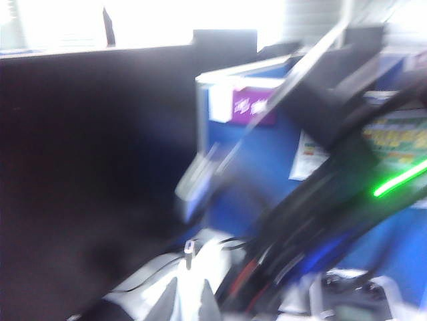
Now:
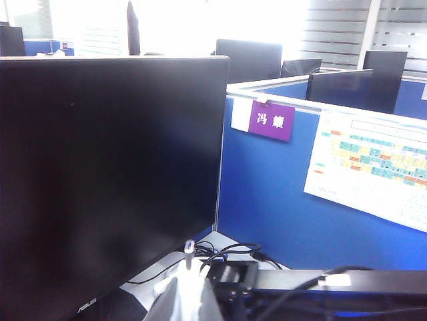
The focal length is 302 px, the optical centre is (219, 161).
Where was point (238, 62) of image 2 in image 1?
[215, 51]
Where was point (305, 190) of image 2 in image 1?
[291, 177]
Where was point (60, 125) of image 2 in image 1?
[6, 131]
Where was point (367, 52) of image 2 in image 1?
[345, 30]
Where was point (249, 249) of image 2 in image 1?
[242, 242]
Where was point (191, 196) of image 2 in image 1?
[172, 194]
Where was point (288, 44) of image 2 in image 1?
[267, 29]
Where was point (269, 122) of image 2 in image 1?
[250, 109]
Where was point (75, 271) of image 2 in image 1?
[48, 289]
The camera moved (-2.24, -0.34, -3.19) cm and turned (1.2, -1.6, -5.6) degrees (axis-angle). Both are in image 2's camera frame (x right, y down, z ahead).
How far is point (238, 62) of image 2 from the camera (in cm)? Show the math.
In image 1: (215, 51)
Lens distortion: small
With the camera's turn undone = (215, 51) rotated by (-1.2, 1.6, 5.6) degrees = (234, 59)
Shift in x = 234 - 238 = -4 px, too small to triangulate
Depth ~ 137.7 cm
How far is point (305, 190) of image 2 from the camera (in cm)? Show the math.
In image 1: (291, 177)
Lens distortion: small
With the camera's turn undone = (291, 177) rotated by (-1.2, 1.6, 5.6) degrees = (298, 191)
Shift in x = 298 - 305 = -7 px, too small to triangulate
Depth ~ 75.4 cm
